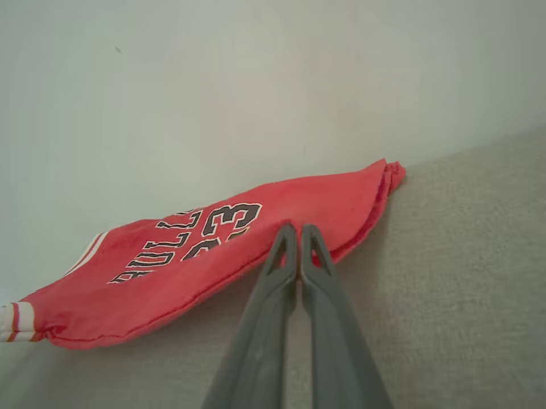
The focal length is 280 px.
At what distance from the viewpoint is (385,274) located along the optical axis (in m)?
0.16

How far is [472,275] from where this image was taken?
0.13 m

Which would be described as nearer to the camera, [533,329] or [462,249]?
[533,329]

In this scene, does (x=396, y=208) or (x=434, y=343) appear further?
(x=396, y=208)

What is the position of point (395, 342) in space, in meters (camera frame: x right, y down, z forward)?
(0.059, 0.067, 0.127)

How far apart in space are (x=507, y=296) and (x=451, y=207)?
73mm

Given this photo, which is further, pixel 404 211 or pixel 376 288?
pixel 404 211

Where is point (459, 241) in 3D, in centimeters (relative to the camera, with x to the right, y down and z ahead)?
(11.1, 2.2, 15.3)

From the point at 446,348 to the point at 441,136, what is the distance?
9.49 inches

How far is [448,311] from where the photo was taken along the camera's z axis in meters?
0.13

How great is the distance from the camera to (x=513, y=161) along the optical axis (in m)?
0.19

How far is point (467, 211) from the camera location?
0.552ft

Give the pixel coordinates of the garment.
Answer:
(218, 250)

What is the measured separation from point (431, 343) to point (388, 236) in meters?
0.08

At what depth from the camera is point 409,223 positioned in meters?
0.18

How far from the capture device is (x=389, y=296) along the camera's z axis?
5.81 inches

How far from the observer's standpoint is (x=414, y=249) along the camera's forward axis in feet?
0.54

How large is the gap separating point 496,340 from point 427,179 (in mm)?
137
